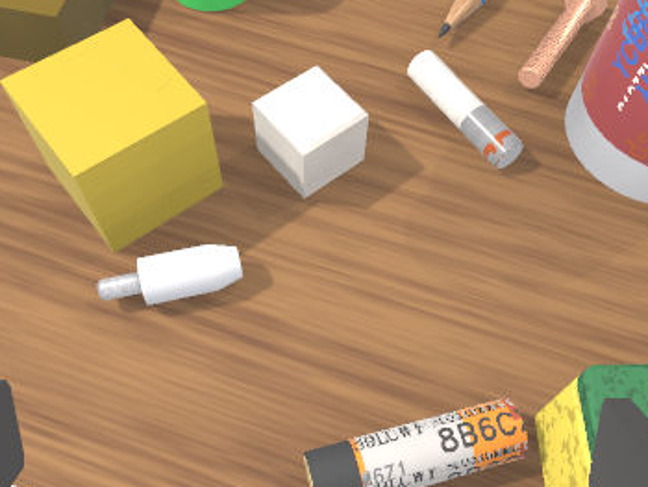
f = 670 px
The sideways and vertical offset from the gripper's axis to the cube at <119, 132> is 49 millimeters to the left and 36 millimeters up.
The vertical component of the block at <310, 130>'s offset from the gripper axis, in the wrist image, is 32 millimeters up.
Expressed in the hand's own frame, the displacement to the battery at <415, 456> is 21 millimeters to the right, 29 millimeters down and 31 millimeters forward.
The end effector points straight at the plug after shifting 38 millimeters to the left and 0 millimeters up.
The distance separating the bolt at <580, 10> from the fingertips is 182 millimeters.
